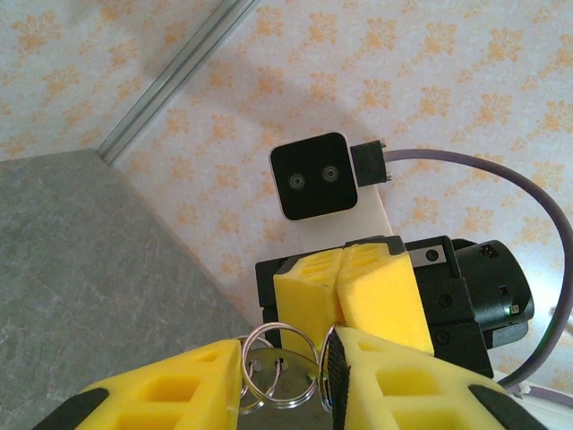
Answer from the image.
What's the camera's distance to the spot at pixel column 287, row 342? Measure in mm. 118 mm
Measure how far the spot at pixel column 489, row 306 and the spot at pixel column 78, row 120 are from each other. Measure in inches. 24.3 in
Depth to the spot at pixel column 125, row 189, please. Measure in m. 0.684 m
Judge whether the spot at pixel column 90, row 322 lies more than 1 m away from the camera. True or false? False
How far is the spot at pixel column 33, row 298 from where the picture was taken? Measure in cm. 42.2 cm
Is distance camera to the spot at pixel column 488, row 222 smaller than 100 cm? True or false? True
